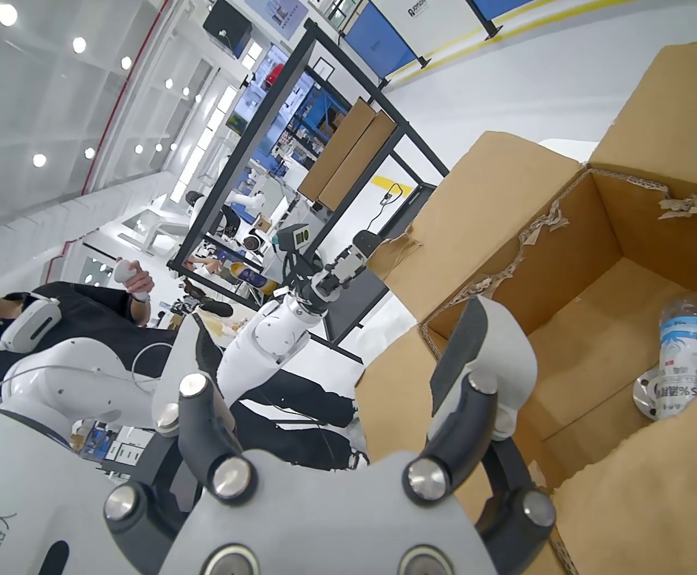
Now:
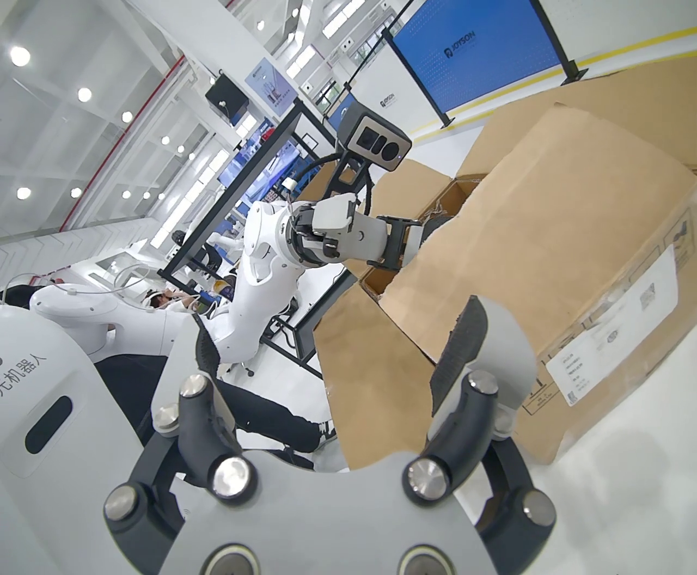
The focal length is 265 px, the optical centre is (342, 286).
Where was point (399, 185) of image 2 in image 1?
[480, 169]
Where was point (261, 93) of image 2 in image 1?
[265, 14]
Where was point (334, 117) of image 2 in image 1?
[351, 34]
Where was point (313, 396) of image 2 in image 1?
[345, 367]
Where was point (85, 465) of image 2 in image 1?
out of view
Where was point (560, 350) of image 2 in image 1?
out of view
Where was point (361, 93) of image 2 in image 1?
[382, 3]
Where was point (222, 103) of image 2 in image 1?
[222, 33]
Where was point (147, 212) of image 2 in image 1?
[162, 165]
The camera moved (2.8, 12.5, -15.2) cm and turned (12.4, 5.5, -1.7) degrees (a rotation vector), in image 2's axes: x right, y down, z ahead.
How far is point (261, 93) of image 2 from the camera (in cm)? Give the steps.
Same point in image 1: (265, 14)
Lens distortion: too large to triangulate
Estimated depth ≈ 321.5 cm
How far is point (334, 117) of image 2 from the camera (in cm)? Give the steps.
Same point in image 1: (351, 34)
Lens distortion: too large to triangulate
Estimated depth ≈ 327.6 cm
